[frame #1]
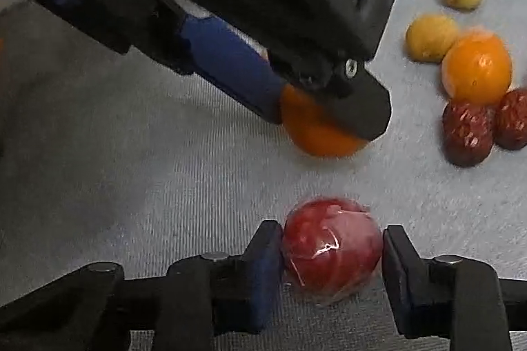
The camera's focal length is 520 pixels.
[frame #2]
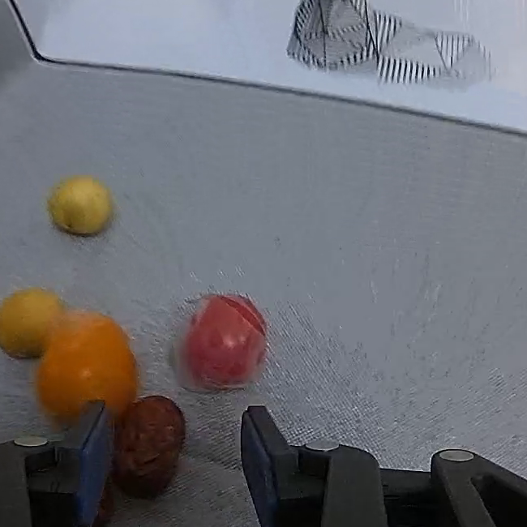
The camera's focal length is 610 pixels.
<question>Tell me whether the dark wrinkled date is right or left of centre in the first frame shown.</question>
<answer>Right.</answer>
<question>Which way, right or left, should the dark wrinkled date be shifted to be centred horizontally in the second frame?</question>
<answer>Right.</answer>
